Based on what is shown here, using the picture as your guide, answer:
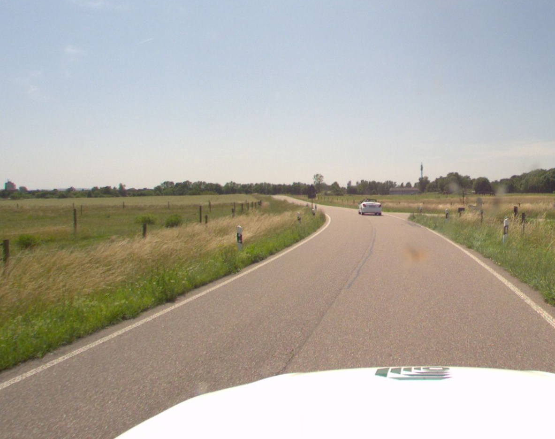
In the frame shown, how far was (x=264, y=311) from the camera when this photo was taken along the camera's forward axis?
7144 mm

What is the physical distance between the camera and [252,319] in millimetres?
6709

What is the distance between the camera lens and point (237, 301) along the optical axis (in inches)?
326

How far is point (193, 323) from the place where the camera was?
22.7ft

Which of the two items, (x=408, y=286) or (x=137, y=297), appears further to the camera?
(x=137, y=297)

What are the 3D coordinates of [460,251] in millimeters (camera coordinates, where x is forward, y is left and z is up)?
(12904, -5488, -1018)

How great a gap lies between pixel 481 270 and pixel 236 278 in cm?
550

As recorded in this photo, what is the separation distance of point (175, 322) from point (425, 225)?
67.7ft

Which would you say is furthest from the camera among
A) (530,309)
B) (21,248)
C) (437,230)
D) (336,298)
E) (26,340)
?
(21,248)

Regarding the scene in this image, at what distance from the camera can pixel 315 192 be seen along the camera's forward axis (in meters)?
35.0

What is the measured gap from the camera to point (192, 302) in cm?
862

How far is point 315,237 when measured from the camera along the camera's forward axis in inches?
857

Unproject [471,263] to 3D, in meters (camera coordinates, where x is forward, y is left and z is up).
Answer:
(10.39, -4.71, -1.10)

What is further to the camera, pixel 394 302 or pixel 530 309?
pixel 394 302

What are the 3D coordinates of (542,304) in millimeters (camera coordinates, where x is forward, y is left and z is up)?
(5916, -3795, -1249)

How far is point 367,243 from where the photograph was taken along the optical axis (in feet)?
54.3

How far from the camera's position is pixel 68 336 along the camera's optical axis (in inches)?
258

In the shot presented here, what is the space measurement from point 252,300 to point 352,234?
44.9 feet

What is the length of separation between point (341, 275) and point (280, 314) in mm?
3307

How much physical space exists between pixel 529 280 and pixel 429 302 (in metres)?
2.08

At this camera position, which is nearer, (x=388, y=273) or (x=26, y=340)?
(x=26, y=340)

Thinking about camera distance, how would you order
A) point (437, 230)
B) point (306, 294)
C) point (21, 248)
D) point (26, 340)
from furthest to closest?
point (21, 248) → point (437, 230) → point (306, 294) → point (26, 340)

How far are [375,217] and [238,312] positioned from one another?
31.1 metres
